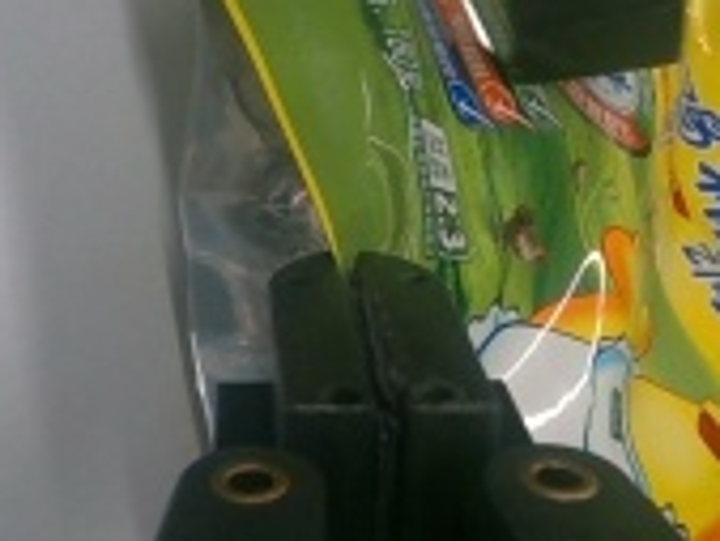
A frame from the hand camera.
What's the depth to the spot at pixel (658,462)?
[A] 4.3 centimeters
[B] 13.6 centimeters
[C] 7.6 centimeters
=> B
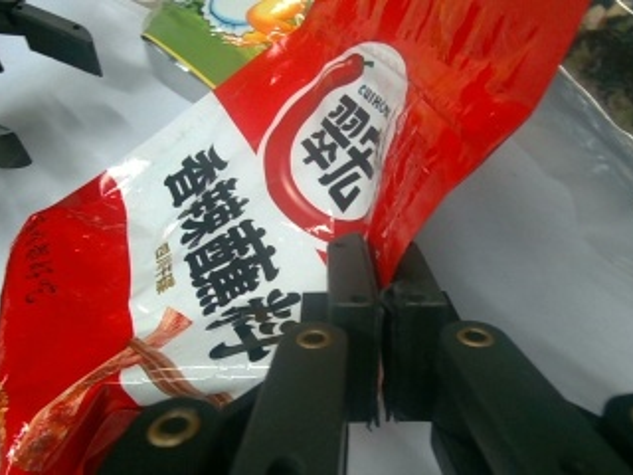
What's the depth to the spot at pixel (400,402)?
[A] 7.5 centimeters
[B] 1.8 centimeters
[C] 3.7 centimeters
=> A
